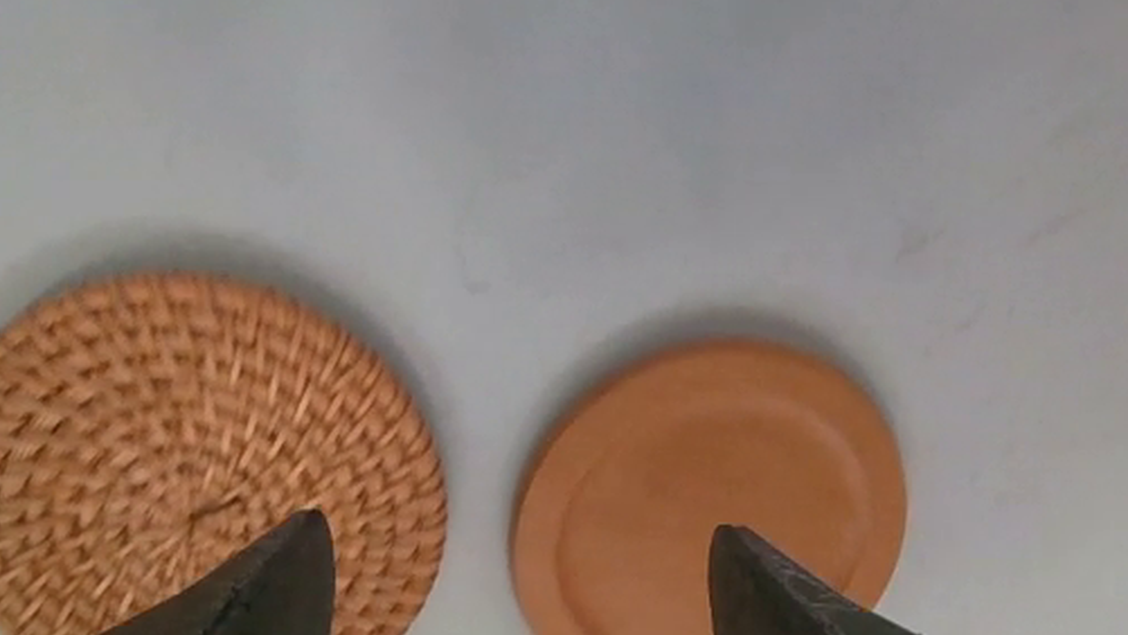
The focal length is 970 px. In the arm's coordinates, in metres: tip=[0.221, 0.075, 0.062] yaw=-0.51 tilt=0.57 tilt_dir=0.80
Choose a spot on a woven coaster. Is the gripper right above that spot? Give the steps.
Woven coaster: pixel (172, 410)
Going straight down, the gripper lands at: (472, 437)
Offset right in the image ≈ -0.057 m
Offset up in the image ≈ 0.010 m
Image right, in the arm's axes = (cos(yaw), sin(yaw)) = (cos(-0.51), sin(-0.51)) = (0.873, -0.488)
Image up, in the arm's axes = (-sin(yaw), cos(yaw)) = (0.488, 0.873)
Move = offset right × image right + offset up × image up = -0.057 × (0.873, -0.488) + 0.010 × (0.488, 0.873) = (-0.045, 0.037) m
New position = tip + move = (0.221, 0.075) + (-0.045, 0.037) = (0.176, 0.112) m
Distance to move = √((-0.045)² + 0.037²) = 0.058 m
Lined up (within 0.02 m)? 0.058 ≥ 0.02, so no
